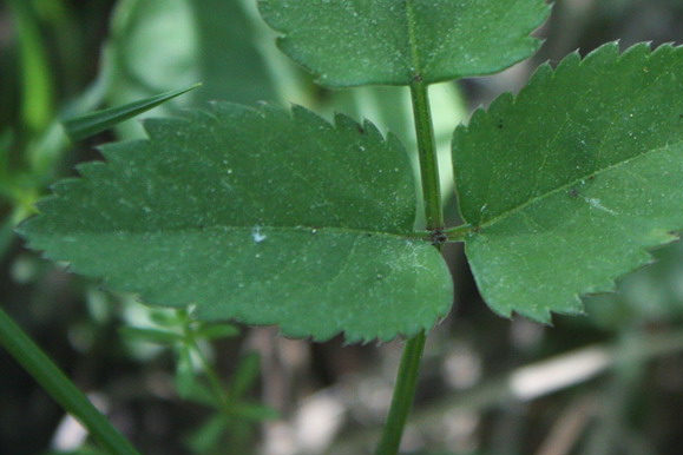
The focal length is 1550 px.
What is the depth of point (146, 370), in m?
0.280
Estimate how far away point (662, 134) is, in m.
0.193
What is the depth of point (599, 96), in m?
0.194
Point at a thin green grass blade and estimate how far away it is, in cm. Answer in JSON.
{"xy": [117, 114], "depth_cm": 20.9}
